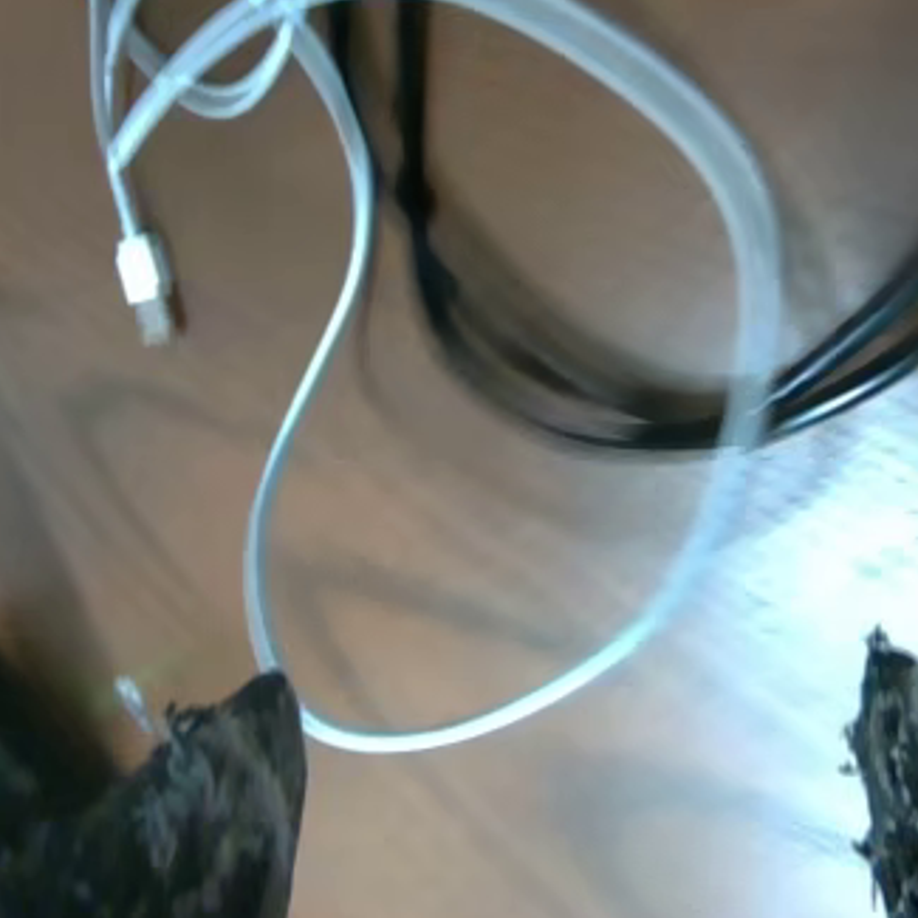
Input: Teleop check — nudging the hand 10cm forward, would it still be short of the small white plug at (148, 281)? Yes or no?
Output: Yes.
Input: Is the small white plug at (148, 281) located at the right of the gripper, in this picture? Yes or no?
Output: No.
